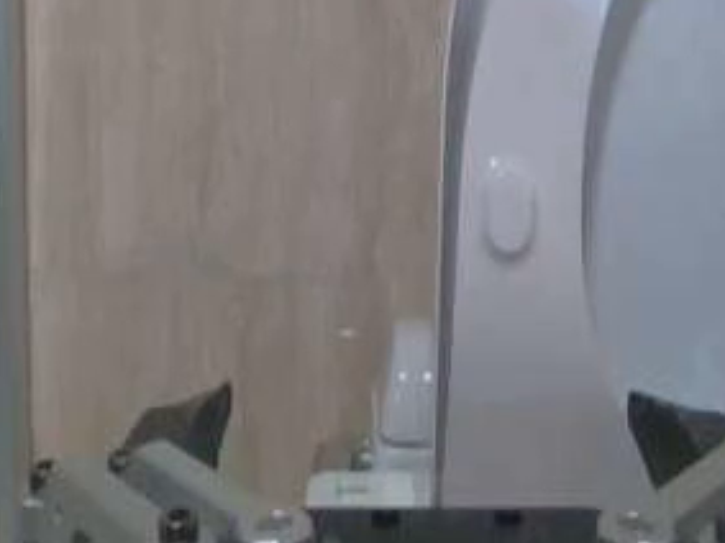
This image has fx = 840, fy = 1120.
Input: Seen from the camera, which is farther off, point (x=526, y=126) or point (x=426, y=152)?
Output: point (x=426, y=152)
Input: Camera distance of point (x=283, y=203)?
Output: around 858mm
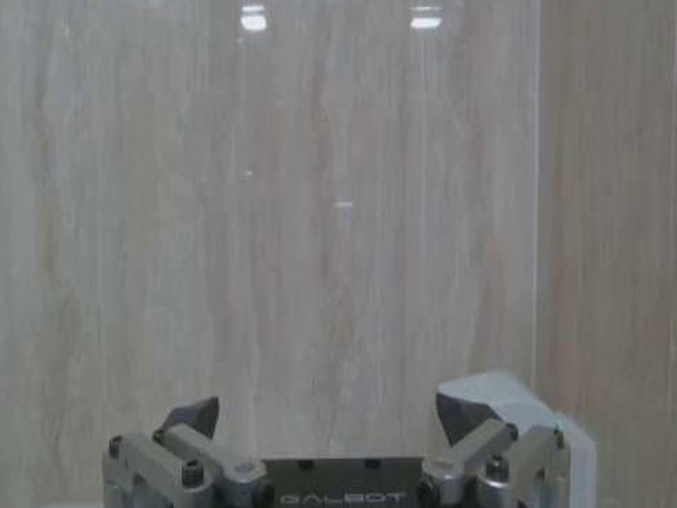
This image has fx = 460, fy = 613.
Input: Camera distance of point (x=104, y=294)?
Output: around 609mm
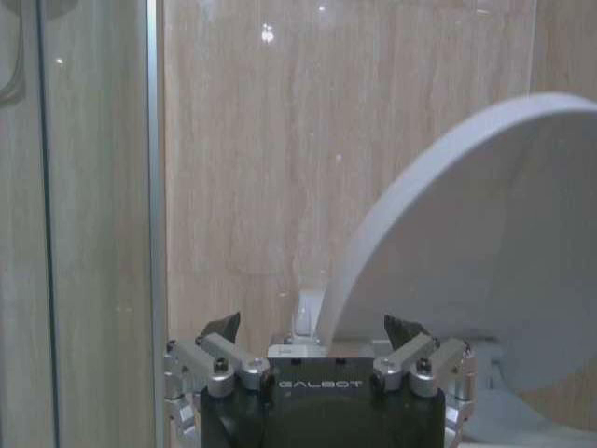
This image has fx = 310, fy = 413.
Input: Camera distance of point (x=241, y=178)?
Output: around 840mm
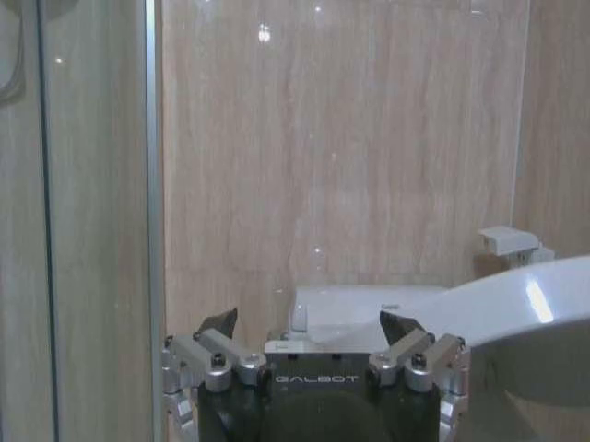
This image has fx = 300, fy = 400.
Input: Camera distance of point (x=162, y=60)?
Output: around 808mm
